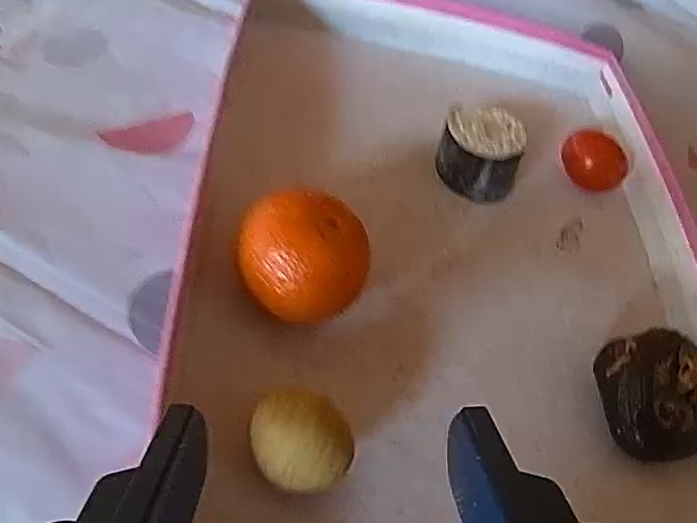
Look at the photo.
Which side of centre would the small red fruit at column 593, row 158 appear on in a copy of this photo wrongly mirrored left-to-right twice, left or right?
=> right
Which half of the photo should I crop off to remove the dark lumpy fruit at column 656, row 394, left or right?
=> right
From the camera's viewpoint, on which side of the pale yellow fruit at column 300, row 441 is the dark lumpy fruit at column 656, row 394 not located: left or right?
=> left
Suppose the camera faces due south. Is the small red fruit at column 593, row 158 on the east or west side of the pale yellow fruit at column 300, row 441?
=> west
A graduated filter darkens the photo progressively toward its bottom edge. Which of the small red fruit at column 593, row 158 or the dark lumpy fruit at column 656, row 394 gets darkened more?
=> the dark lumpy fruit
